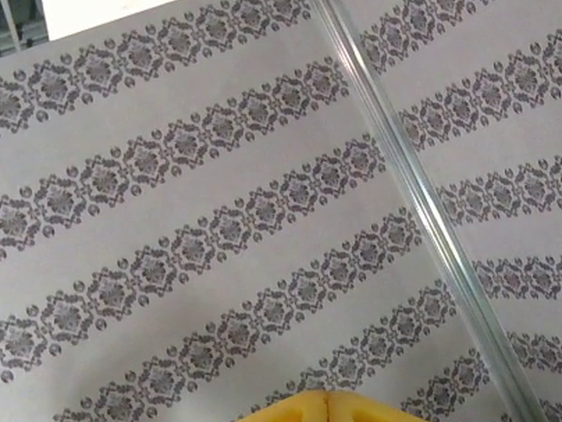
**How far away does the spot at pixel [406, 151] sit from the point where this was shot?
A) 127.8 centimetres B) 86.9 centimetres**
B

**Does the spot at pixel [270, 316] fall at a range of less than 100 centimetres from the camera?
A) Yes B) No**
A

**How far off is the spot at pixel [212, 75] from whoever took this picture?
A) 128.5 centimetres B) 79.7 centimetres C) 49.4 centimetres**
B

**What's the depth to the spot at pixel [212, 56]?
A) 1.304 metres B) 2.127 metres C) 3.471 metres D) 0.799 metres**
D

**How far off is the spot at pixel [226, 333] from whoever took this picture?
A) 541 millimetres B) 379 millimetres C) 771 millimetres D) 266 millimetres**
C

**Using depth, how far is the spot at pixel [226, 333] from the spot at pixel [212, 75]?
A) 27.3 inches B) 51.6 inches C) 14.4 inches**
C

